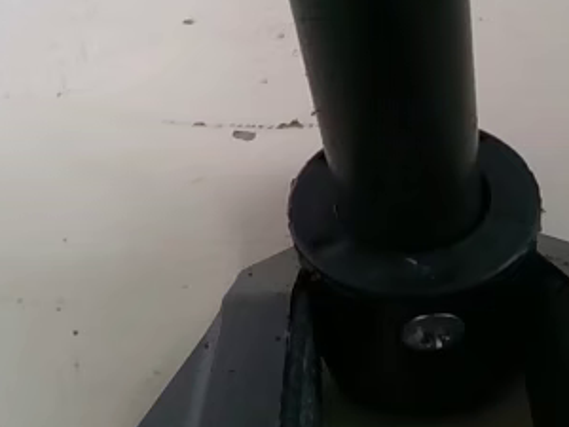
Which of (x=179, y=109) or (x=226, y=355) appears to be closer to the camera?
(x=226, y=355)

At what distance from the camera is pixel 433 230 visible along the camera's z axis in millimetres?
76

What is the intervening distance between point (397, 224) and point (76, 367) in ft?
0.180

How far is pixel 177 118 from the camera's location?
141 mm

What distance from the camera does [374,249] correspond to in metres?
0.078

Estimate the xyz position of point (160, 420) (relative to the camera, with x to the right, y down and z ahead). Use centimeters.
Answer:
(-1.1, 1.8, 6.7)

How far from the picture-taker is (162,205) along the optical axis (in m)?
0.126

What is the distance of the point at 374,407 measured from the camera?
0.094 metres

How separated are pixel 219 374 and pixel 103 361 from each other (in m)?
0.044

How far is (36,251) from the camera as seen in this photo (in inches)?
4.84

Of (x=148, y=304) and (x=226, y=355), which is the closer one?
(x=226, y=355)

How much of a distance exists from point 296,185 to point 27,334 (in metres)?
0.051

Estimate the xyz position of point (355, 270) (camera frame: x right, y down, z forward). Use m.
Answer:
(0.007, 0.006, 0.077)

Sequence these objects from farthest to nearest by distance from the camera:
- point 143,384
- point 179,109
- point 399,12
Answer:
point 179,109
point 143,384
point 399,12

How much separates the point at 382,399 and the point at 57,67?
0.104 meters

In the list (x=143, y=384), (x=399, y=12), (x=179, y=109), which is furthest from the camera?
(x=179, y=109)

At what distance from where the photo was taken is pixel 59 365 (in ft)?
0.354

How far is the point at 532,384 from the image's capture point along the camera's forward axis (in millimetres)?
84

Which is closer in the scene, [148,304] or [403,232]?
[403,232]

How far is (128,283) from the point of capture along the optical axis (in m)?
0.116

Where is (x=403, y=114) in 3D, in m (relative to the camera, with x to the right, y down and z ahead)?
(0.011, -0.009, 0.069)

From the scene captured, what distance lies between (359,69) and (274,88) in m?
0.077
